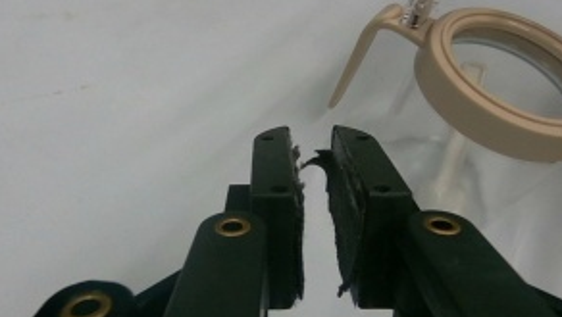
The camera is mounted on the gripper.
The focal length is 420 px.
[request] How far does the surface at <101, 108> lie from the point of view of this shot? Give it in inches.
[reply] 9.5 in.
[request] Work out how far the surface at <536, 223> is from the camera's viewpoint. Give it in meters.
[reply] 0.246 m.
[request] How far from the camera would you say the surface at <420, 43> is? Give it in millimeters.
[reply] 183 mm.
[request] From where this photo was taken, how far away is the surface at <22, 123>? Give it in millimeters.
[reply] 225 mm.
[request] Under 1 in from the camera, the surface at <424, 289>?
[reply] No.
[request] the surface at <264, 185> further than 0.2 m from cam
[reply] No.
